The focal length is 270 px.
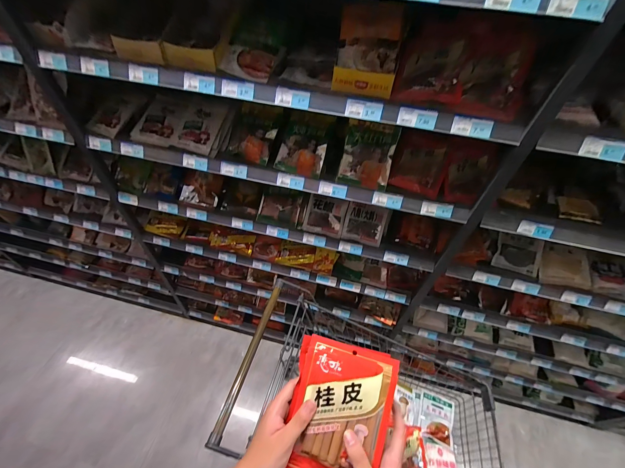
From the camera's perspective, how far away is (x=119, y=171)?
0.968m

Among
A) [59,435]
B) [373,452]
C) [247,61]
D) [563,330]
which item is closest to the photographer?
[373,452]

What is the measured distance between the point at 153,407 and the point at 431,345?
4.654 feet

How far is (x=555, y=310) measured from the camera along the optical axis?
0.957 metres

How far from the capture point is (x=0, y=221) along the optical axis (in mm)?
1177

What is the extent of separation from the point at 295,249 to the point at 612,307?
39.65 inches

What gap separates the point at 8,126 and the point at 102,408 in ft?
4.203

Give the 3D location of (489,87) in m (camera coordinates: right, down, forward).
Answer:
(0.356, -0.295, 0.538)

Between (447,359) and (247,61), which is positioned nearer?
(247,61)

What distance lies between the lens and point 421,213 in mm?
714

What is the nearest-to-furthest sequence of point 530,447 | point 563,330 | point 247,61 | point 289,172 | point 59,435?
point 247,61 < point 289,172 < point 563,330 < point 59,435 < point 530,447

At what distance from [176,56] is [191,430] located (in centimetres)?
156.6

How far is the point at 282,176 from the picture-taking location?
75.4 cm

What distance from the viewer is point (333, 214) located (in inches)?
35.50

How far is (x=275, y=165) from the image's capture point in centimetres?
75.1

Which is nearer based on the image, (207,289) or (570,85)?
(570,85)

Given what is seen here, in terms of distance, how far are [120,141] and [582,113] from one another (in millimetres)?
1140

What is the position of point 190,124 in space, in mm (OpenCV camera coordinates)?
(-360, -324, 790)

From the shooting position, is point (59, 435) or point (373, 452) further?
point (59, 435)

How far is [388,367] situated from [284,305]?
3.359 feet

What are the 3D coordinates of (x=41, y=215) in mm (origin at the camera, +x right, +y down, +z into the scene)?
(-1165, -80, 1152)

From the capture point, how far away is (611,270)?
0.805 meters

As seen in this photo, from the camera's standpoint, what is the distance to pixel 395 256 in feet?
2.860
